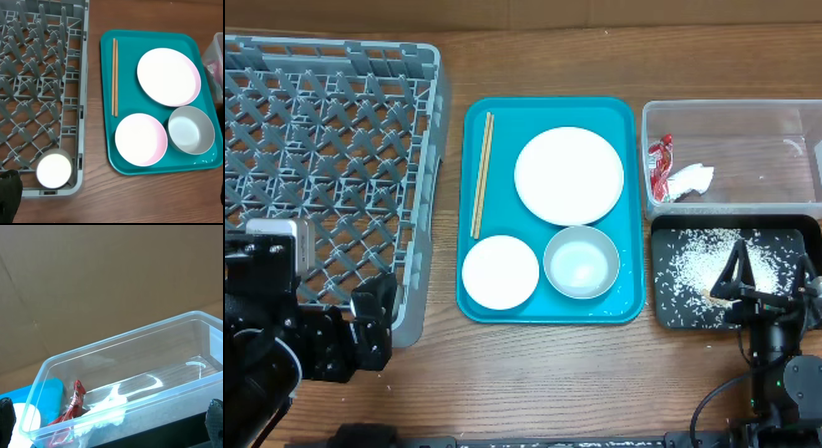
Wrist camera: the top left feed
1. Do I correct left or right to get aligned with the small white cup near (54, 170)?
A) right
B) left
B) left
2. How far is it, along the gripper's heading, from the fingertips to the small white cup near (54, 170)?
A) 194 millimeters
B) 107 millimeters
A) 194 millimeters
